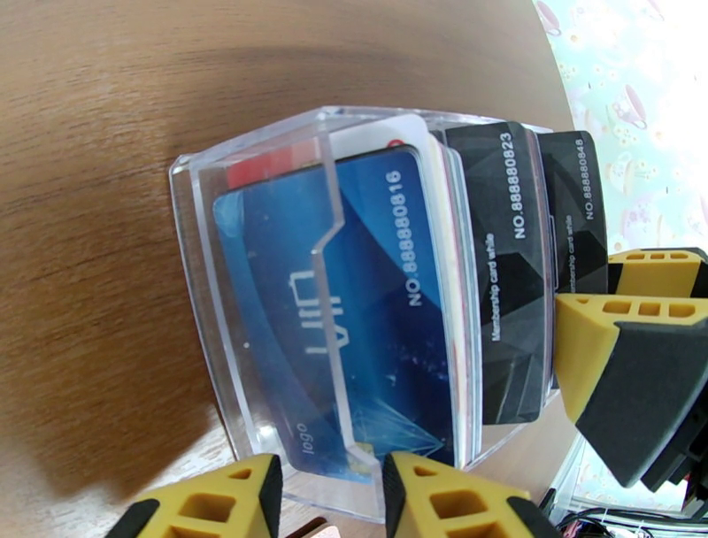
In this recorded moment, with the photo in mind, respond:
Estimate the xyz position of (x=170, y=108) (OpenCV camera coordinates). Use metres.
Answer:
(-0.046, -0.047, 0.087)

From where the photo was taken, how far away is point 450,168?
7.0 centimetres

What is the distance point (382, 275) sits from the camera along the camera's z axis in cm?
7.5

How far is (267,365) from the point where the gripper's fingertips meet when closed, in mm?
34

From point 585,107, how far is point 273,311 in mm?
550

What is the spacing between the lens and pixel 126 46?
7.5 centimetres

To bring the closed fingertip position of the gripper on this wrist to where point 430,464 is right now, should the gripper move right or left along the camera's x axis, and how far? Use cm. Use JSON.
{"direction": "right", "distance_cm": 1.9}

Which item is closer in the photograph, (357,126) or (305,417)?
(357,126)

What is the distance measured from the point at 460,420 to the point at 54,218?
0.357 feet

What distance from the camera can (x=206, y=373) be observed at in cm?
9.8

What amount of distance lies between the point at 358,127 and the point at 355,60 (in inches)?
3.29

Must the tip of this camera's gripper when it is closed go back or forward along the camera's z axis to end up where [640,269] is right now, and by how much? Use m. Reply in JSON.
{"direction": "forward", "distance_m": 0.022}

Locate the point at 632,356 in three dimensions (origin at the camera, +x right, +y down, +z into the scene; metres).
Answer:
(0.079, 0.021, 0.073)

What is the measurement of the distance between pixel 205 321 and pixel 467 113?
16.8 cm

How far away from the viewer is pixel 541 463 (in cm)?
31.6

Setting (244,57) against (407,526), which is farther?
(244,57)

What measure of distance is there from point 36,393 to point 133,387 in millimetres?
29

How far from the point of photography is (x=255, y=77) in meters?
0.10

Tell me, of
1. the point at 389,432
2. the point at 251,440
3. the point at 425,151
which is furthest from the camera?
the point at 251,440

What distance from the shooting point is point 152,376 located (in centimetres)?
8.8

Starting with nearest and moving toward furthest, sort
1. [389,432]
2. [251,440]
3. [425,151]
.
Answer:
1. [425,151]
2. [389,432]
3. [251,440]

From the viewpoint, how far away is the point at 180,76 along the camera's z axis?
87 millimetres

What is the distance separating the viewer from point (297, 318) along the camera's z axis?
88mm

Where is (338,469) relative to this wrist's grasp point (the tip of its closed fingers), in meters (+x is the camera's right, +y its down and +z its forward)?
(-0.002, 0.005, 0.005)

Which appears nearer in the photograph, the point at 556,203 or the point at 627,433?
the point at 627,433

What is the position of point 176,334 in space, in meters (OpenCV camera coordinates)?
(-0.043, 0.015, 0.092)

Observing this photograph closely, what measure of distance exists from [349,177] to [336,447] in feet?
0.23
